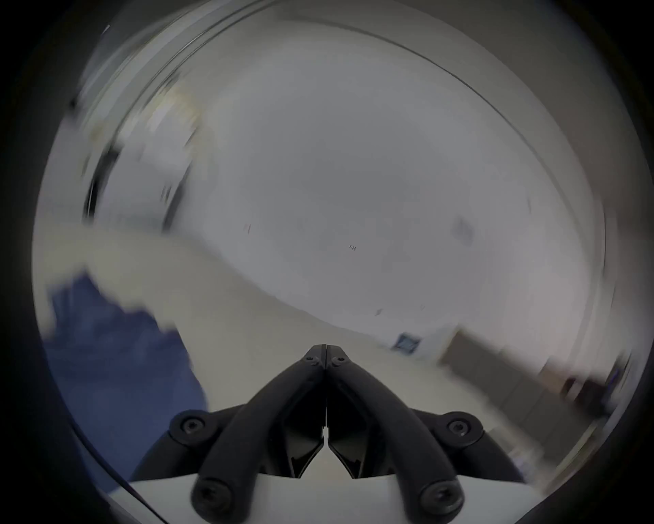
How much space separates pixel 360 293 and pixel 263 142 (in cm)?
120.3

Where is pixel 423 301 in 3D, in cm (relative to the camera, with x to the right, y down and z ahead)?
(63.4, 25.6, 115.9)

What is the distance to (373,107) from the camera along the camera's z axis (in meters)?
1.087

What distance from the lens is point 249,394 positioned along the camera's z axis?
0.339m

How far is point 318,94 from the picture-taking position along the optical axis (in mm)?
1087

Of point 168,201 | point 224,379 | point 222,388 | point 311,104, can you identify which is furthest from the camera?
point 311,104

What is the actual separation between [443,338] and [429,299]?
34.7 centimetres

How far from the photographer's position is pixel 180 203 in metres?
1.144

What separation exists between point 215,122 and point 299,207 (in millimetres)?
1085

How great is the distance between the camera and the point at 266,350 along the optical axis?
53.3cm

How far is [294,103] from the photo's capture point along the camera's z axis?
109.5cm

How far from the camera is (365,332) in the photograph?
1161mm

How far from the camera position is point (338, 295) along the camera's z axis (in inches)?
45.56

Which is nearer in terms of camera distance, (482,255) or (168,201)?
(168,201)

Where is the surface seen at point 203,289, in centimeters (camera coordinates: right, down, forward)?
(-49.4, 10.7, 66.3)

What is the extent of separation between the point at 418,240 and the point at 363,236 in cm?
36.3

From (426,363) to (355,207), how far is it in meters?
1.055

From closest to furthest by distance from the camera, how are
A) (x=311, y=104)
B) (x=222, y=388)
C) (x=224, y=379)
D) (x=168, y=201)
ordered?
1. (x=222, y=388)
2. (x=224, y=379)
3. (x=168, y=201)
4. (x=311, y=104)

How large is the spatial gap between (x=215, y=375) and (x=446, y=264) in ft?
4.432

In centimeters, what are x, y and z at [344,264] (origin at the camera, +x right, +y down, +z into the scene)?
(10.0, 1.4, 115.1)

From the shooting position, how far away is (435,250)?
3.755 ft

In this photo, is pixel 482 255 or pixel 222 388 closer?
pixel 222 388

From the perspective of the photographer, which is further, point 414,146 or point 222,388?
point 414,146
